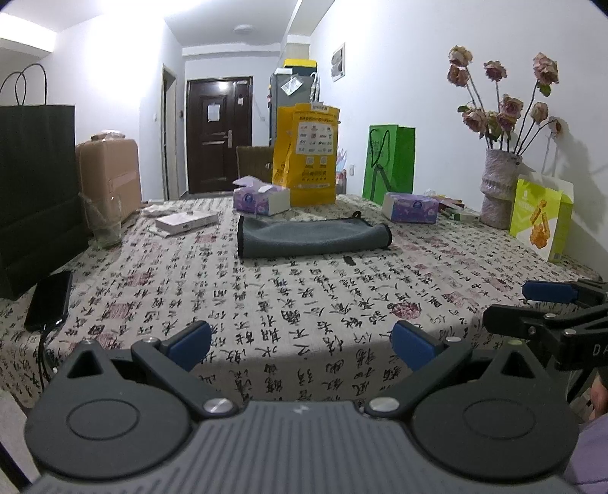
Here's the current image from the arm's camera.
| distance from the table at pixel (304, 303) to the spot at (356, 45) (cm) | 232.2 |
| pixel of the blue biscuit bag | not in this picture |
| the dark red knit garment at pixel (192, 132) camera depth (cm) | can't see any dark red knit garment |
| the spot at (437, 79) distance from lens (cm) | 103.9 |
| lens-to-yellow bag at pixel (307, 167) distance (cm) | 78.8 |
